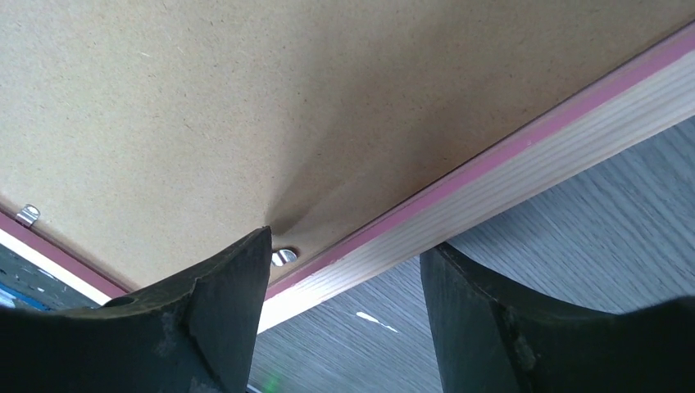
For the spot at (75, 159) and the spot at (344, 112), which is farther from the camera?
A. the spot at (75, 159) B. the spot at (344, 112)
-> A
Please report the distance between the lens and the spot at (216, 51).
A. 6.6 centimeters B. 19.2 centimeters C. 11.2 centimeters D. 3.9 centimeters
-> C
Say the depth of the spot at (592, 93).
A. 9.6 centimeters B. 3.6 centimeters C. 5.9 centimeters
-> A
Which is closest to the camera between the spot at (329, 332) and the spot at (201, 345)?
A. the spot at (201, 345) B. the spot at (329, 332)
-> A
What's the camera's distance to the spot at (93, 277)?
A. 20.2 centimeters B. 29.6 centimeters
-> A
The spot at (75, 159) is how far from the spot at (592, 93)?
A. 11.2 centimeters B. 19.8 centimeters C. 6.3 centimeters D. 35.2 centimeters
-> B
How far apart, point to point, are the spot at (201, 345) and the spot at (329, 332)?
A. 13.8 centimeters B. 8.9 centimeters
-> A
